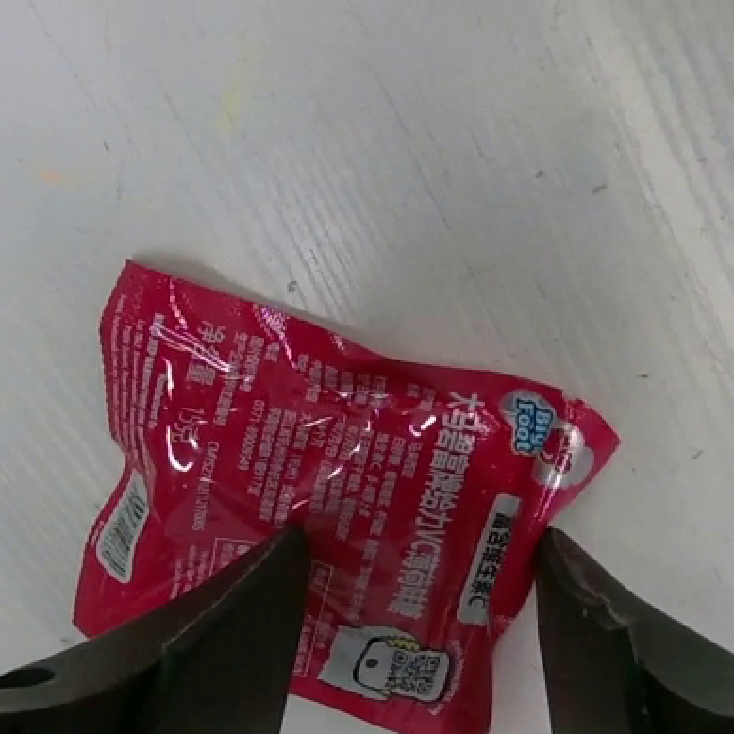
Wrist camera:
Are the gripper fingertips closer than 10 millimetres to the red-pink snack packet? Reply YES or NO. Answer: NO
